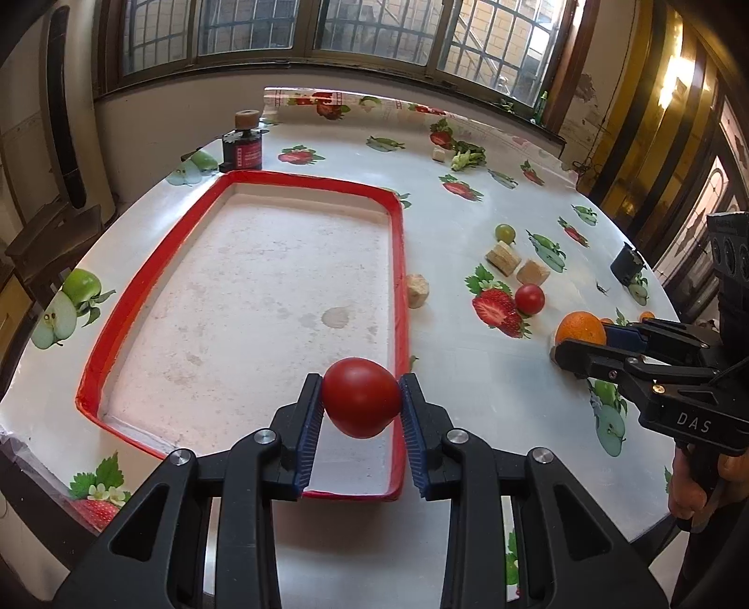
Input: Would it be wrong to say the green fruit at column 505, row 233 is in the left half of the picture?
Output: yes
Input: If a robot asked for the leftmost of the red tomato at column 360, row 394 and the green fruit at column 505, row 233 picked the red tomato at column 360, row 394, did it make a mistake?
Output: no
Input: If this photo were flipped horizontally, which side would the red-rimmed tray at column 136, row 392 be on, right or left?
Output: right
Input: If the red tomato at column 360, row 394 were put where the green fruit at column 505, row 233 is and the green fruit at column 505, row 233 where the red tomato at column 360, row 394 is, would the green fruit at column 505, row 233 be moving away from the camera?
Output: no
